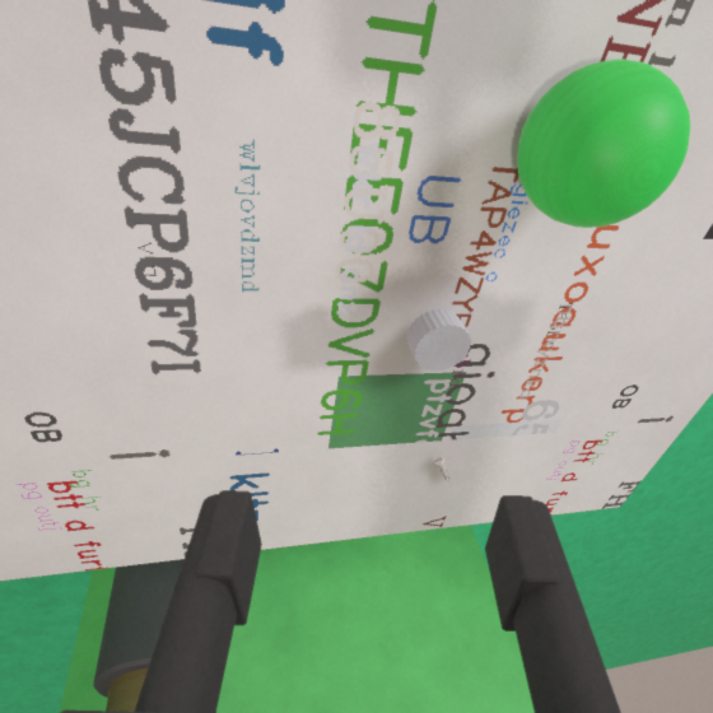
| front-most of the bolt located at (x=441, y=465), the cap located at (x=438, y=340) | The cap |
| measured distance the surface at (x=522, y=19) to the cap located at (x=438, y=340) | 5 in |
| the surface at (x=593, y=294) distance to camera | 10 in |
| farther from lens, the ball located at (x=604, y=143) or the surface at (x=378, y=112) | The surface at (x=378, y=112) |
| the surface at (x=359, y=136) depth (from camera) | 7 in |
